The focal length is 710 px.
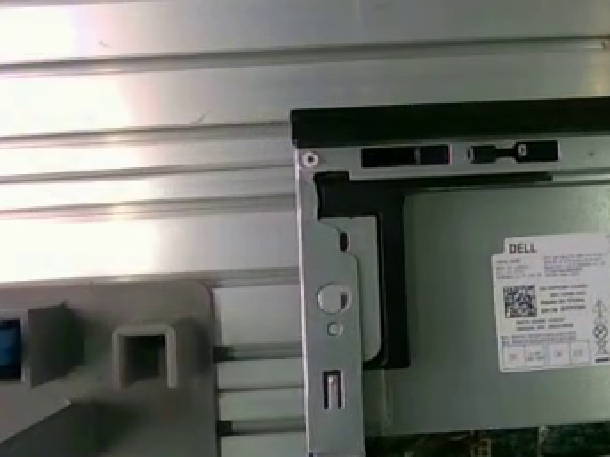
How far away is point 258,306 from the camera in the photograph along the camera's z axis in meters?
0.38

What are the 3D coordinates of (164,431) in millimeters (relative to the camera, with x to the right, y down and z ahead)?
(-73, 106, 374)

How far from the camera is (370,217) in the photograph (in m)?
0.21

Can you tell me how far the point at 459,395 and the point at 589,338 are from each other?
0.148 feet

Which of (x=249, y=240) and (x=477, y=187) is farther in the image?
(x=249, y=240)

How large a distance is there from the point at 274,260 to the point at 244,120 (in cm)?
7.7

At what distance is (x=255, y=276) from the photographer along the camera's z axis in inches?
14.95

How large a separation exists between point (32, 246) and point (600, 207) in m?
0.29

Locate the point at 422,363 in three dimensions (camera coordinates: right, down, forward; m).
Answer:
(0.037, 0.042, 0.218)

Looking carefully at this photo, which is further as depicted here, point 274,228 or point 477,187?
point 274,228

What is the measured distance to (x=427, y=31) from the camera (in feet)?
1.25

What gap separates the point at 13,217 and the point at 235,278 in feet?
0.41

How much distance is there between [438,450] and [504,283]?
6.44 inches

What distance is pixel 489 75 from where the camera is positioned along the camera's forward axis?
378 millimetres

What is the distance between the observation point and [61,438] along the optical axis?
0.33 m

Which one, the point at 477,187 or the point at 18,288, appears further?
the point at 18,288

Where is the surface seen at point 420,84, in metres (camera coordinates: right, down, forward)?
(0.063, -0.078, 0.380)

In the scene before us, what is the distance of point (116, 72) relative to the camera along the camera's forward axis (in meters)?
0.39

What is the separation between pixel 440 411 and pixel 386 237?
0.06 meters

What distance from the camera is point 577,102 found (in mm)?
204

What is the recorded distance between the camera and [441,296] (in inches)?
8.61
